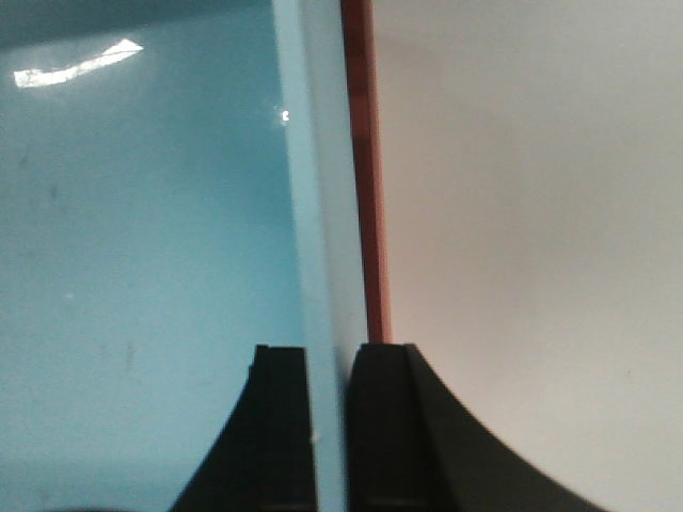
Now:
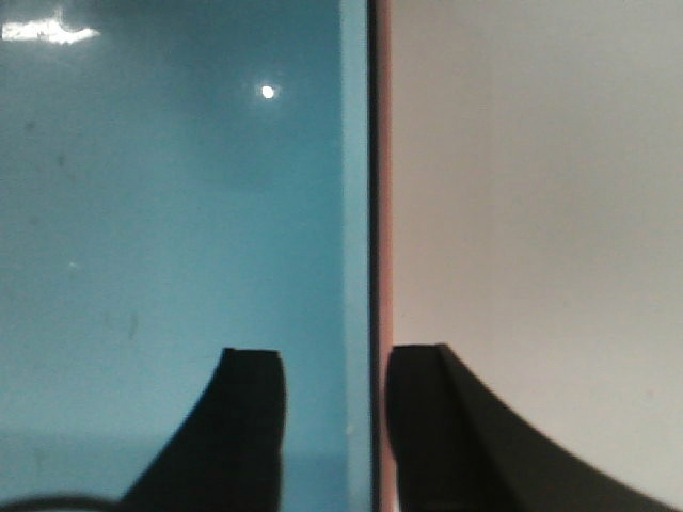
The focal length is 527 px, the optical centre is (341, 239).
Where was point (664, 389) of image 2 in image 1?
[639, 366]
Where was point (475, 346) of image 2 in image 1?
[480, 338]
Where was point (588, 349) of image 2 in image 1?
[572, 336]
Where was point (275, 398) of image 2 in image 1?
on the gripper
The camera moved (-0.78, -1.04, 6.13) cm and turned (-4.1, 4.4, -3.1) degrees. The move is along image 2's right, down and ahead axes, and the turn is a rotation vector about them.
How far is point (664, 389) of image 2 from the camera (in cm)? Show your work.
Match in image 1: (639, 366)
Lens distortion: small
With the camera's turn undone = (639, 366) rotated by (4.1, -4.4, 3.1) degrees = (578, 337)
Disparity in x = 578 - 664 = -86 px
Pixels from centre = 578 - 341 = 237 px
Depth = (focal length × move right - pixels from centre × move ahead) / disparity = (527 × (-0.78) - 237 × 6.13) / (-86) = (-411.06 - 1452.81) / (-86) = -1863.87 / (-86) = 21.7 cm
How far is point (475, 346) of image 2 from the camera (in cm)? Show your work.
Match in image 1: (480, 338)
Lens distortion: small
With the camera's turn undone = (480, 338) rotated by (4.1, -4.4, 3.1) degrees = (432, 304)
Disparity in x = 432 - 475 = -43 px
Pixels from centre = 432 - 341 = 91 px
Depth = (focal length × move right - pixels from centre × move ahead) / disparity = (527 × (-0.78) - 91 × 6.13) / (-43) = (-411.06 - 557.83) / (-43) = -968.89 / (-43) = 22.5 cm
